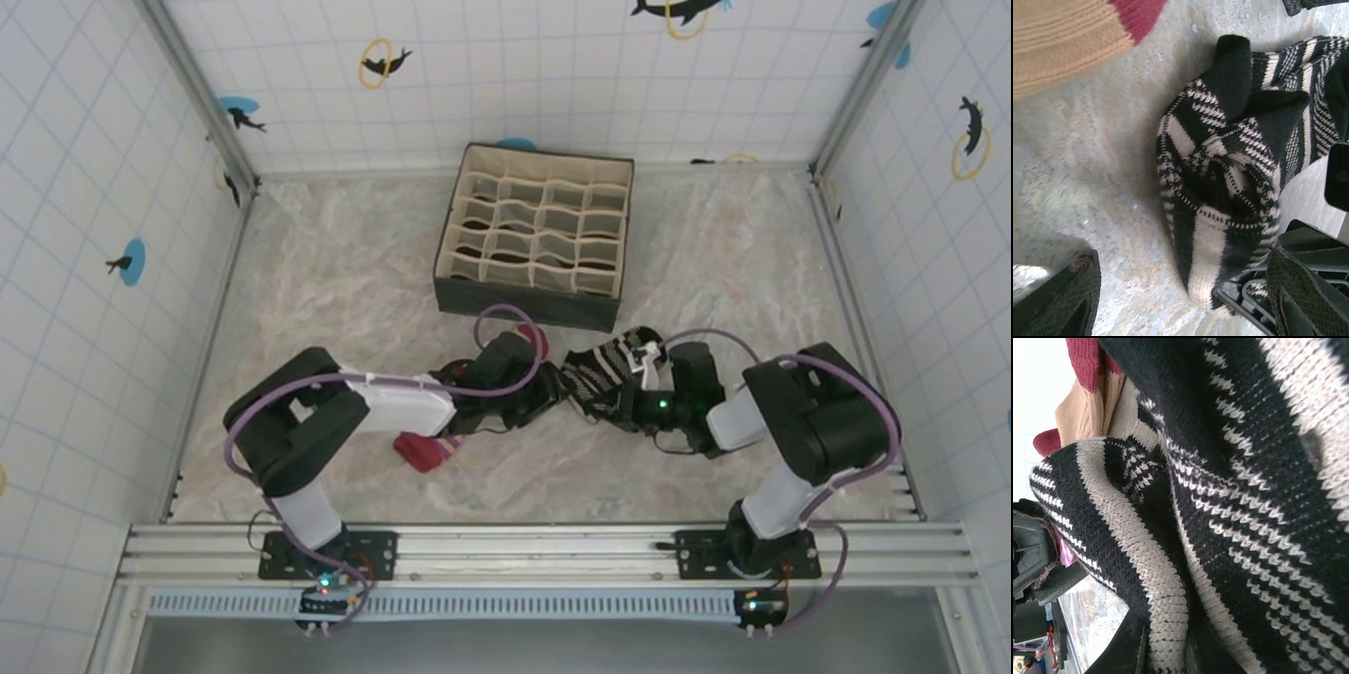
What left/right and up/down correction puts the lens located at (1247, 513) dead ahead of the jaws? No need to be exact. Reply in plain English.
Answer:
The move is 2 cm to the right and 4 cm up.
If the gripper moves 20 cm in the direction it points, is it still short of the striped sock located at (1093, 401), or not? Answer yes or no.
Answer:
No.
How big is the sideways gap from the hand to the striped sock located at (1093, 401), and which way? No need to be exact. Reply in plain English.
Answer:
Should be 4 cm to the left.
